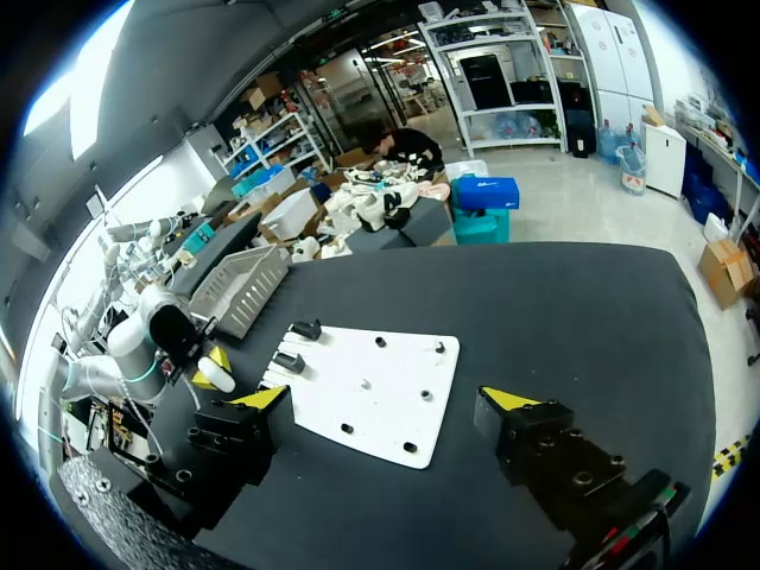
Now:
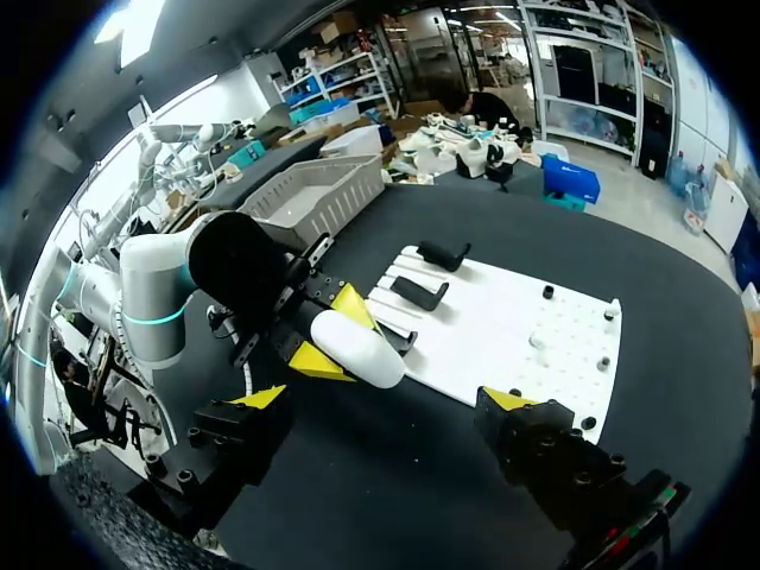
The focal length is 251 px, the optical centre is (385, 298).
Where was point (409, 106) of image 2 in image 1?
[338, 158]
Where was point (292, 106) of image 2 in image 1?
[236, 177]
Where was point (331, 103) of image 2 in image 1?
[268, 171]
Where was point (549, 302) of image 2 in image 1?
[382, 349]
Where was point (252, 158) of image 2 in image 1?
[203, 241]
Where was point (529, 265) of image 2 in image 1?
[376, 319]
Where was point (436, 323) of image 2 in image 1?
[304, 381]
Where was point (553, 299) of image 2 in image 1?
[386, 347]
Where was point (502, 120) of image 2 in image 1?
[412, 157]
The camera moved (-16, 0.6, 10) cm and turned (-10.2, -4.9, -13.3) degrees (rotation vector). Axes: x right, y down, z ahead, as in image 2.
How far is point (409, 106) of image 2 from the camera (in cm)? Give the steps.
Match in image 1: (338, 158)
Lens distortion: too large to triangulate
Estimated depth ≈ 225.2 cm
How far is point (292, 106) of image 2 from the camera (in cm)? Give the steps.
Match in image 1: (236, 177)
Lens distortion: too large to triangulate
Estimated depth ≈ 328.1 cm
